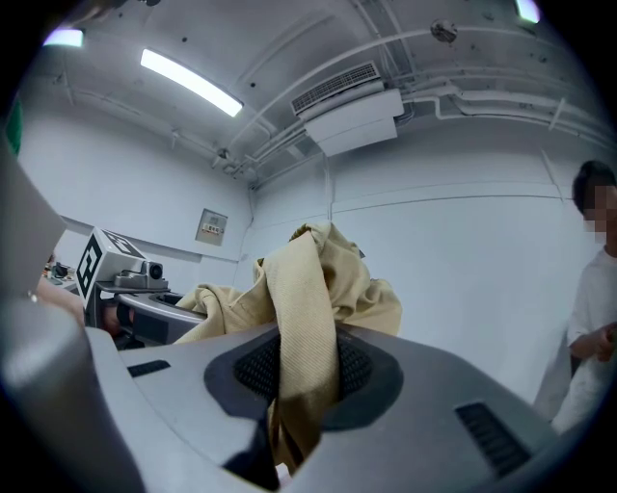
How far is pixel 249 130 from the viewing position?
166.8cm

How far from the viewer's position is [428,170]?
3.550 feet

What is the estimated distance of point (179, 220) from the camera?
1780mm

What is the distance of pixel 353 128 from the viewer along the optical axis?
3.899ft

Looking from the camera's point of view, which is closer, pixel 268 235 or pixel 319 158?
pixel 319 158

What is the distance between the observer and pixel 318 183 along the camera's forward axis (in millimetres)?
1881

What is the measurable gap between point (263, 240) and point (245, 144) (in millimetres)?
1593

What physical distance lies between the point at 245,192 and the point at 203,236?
1.163 meters

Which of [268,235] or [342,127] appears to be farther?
[268,235]

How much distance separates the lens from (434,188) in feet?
3.395

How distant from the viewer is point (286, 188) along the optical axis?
225.4 centimetres

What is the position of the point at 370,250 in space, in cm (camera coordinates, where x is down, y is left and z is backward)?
(1.2, -59.3, -130.7)

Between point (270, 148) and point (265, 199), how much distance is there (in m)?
0.937

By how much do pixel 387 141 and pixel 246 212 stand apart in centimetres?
257.0

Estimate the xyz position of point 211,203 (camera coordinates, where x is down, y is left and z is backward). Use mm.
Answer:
(-784, 1637, -2153)

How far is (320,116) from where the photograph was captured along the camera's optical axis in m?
1.133

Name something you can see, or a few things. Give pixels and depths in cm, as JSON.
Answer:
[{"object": "garment", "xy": [304, 355], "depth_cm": 7.8}]

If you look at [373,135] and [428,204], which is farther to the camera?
[373,135]
